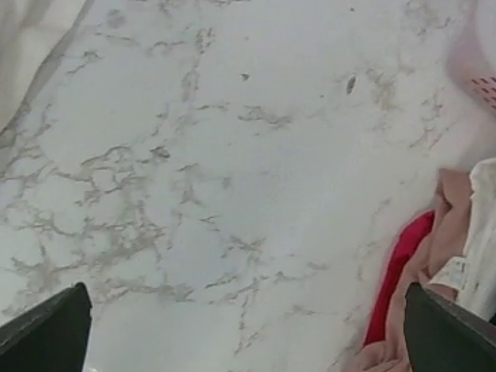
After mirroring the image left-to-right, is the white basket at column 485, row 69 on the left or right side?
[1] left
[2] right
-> [1] left
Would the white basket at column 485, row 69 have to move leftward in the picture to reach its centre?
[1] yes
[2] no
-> [1] yes
